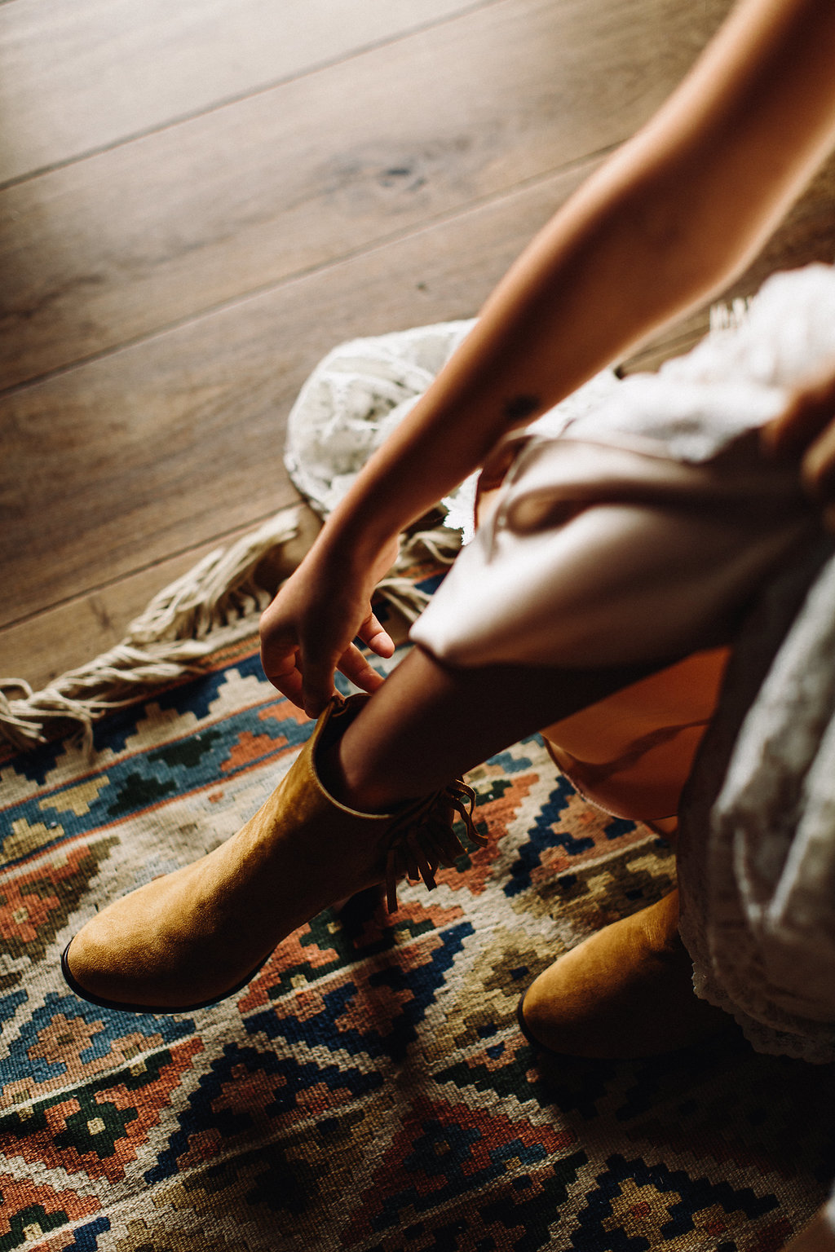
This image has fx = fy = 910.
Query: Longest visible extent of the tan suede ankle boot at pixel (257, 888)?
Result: around 24.9 centimetres
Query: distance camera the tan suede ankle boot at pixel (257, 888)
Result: around 50.1 centimetres
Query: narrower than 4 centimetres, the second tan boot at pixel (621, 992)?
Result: no
